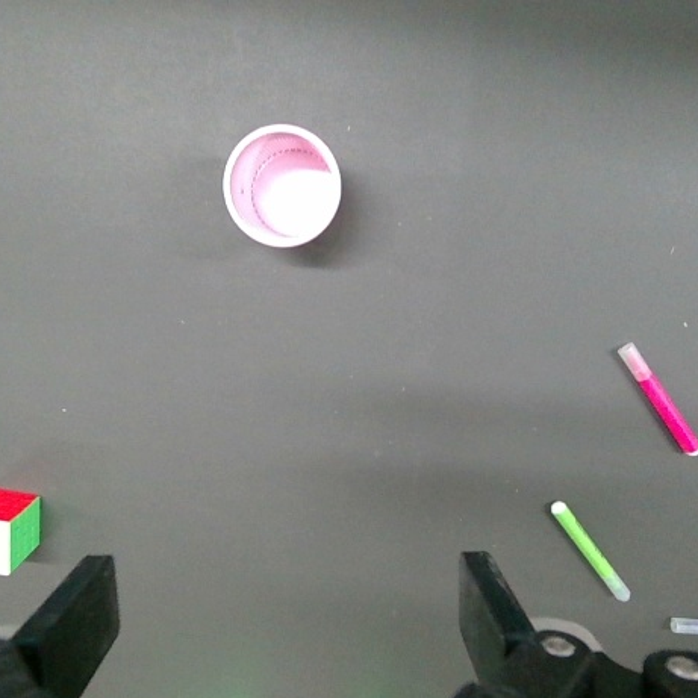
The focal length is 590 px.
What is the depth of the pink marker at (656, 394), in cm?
59.4
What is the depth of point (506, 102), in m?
0.512
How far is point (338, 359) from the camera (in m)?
0.573
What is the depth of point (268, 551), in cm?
62.5
